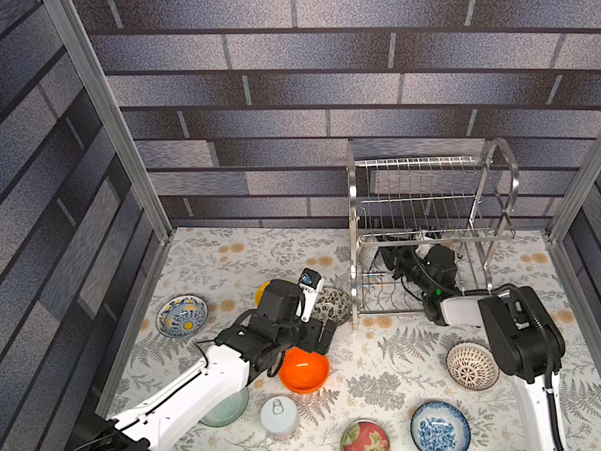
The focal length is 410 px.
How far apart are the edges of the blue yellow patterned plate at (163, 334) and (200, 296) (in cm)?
12.4
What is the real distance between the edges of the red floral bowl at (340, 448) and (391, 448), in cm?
10.1
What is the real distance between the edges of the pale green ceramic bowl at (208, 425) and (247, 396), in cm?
9.5
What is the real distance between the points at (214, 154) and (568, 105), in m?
0.88
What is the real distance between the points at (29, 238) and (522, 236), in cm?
120.6
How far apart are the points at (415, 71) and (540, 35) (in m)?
0.27
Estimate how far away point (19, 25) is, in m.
0.71
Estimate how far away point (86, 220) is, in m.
0.90
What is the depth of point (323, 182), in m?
1.15
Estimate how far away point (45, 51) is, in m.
0.77
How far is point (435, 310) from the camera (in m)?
0.87
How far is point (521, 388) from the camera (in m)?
0.63
